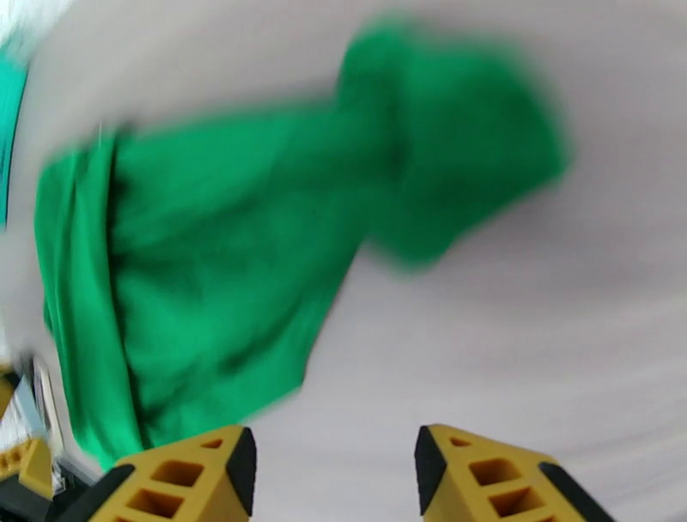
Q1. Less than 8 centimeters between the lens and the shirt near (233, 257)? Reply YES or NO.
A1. NO

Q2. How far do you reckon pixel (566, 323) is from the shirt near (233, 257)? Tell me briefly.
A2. It comes to 17 centimeters.

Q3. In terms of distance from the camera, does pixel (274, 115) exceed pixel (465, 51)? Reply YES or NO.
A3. YES

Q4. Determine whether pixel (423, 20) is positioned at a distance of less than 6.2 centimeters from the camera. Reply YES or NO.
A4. NO

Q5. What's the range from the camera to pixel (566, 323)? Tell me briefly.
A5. Estimated at 14 centimeters.

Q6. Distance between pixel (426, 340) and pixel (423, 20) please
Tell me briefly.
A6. Approximately 16 centimeters.

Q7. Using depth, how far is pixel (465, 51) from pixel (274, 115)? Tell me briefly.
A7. The distance is about 10 centimeters.

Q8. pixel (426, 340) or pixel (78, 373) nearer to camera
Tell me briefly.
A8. Pixel (426, 340) is nearer the lens.

